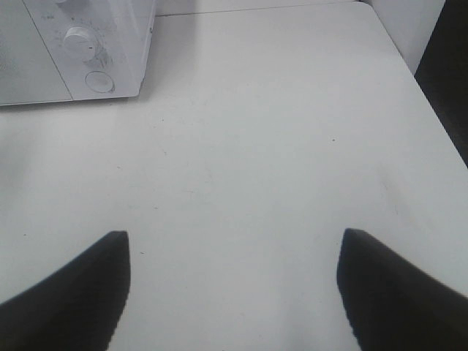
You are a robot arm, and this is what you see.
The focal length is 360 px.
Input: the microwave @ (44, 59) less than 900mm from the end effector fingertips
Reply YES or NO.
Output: YES.
